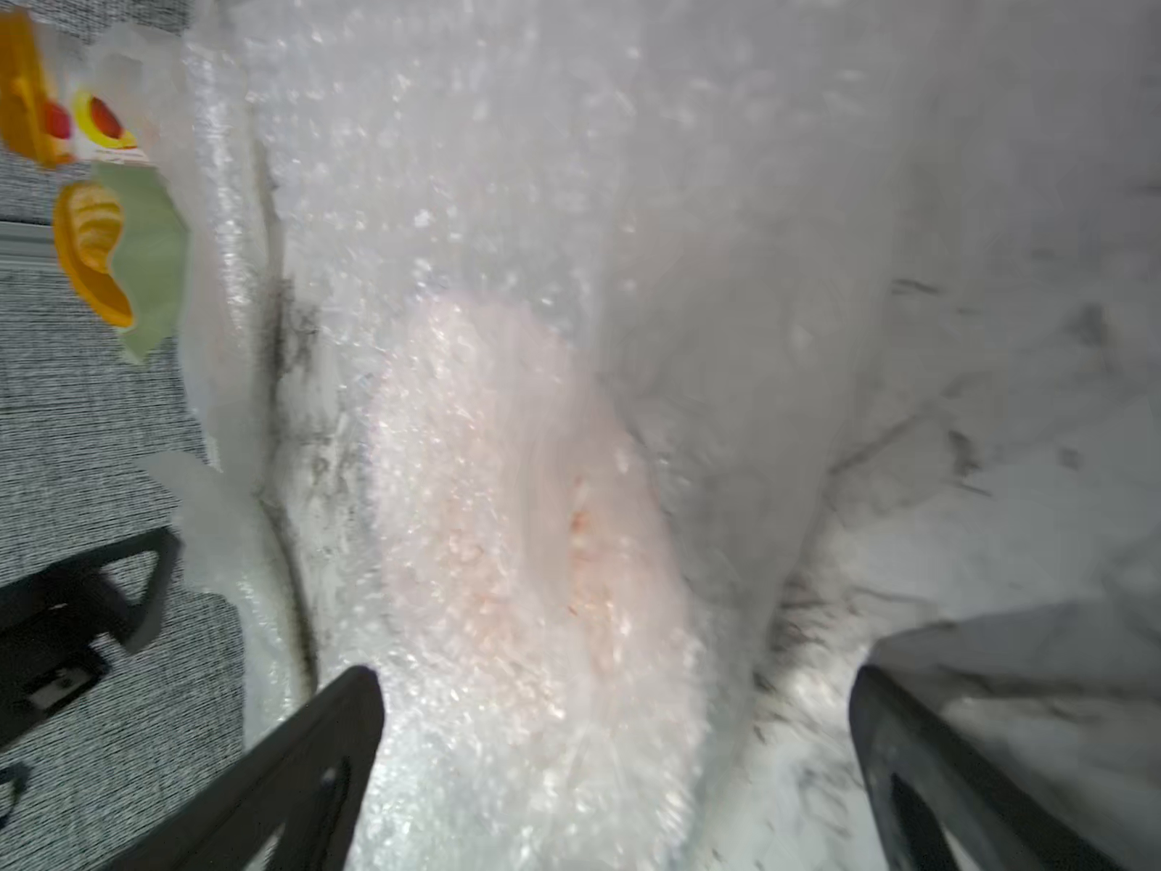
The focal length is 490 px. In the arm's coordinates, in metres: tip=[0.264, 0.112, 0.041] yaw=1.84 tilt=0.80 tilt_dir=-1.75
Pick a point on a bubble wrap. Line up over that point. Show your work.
Bubble wrap: at (585, 201)
Spot straight below the gripper: (709, 634)
Offset right in the picture: about -0.039 m
Offset up in the picture: about 0.098 m
Picture right, in the arm's axes = (cos(yaw), sin(yaw)) = (cos(1.84), sin(1.84)) = (-0.266, 0.964)
Picture up, in the arm's axes = (-sin(yaw), cos(yaw)) = (-0.964, -0.266)
Move = offset right * picture right + offset up * picture up = -0.039 * (-0.266, 0.964) + 0.098 * (-0.964, -0.266) = (-0.084, -0.064) m
New position = tip + move = (0.264, 0.112) + (-0.084, -0.064) = (0.180, 0.048) m
Length of the move = sqrt((-0.084)^2 + (-0.064)^2) = 0.106 m
Already lined up (within 0.02 m)? 0.106 >= 0.02, so no
